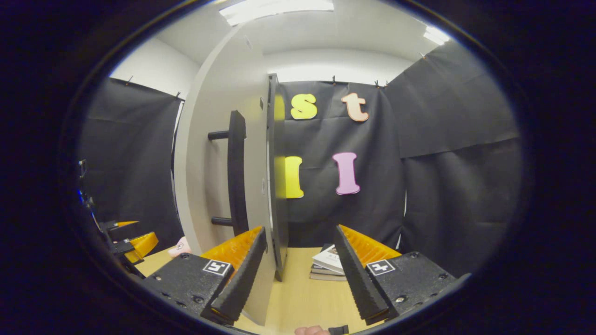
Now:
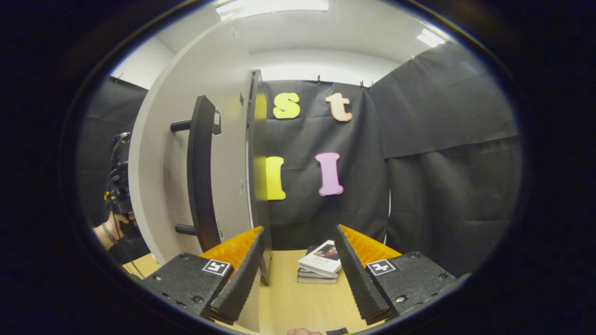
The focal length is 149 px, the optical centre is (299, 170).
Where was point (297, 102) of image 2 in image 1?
[313, 103]
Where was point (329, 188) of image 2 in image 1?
[346, 187]
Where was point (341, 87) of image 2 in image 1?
[356, 87]
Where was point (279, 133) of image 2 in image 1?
[297, 133]
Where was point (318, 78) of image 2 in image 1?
[333, 78]
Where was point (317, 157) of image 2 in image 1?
[335, 157]
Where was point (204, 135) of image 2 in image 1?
[238, 143]
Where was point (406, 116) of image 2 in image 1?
[420, 116]
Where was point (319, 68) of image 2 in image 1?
[333, 68]
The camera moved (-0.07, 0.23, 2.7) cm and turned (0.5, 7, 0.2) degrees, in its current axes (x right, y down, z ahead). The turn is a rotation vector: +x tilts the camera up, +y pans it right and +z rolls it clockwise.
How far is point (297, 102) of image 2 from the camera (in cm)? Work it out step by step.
Match in image 1: (313, 103)
Lens distortion: too large to triangulate
Depth ≈ 95.6 cm
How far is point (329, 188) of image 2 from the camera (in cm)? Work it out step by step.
Match in image 1: (346, 187)
Lens distortion: small
With the camera's turn undone = (346, 187) rotated by (-0.5, -7, -0.2) degrees = (327, 188)
Parallax in x = 327 - 329 = -2 px, too small to triangulate
Depth ≈ 90.1 cm
